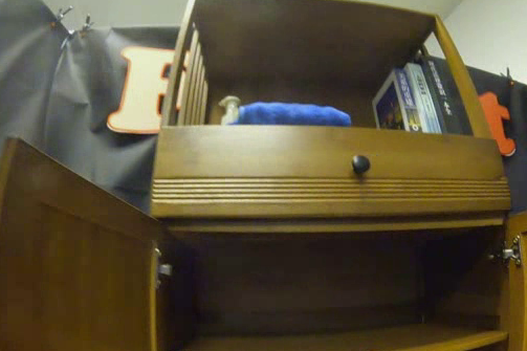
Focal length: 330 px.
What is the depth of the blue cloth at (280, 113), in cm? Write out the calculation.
Physical size ≈ 17.1 cm
Endpoints: (239, 113), (348, 115)
Size in pixels = √((348 - 239)² + (115 - 113)²) = 109 px
Depth = focal length × physical size / size in pixels = 330 × 17.1 / 109 = 51.8 cm
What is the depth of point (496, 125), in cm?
100.1
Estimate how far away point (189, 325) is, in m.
0.560
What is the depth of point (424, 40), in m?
0.680
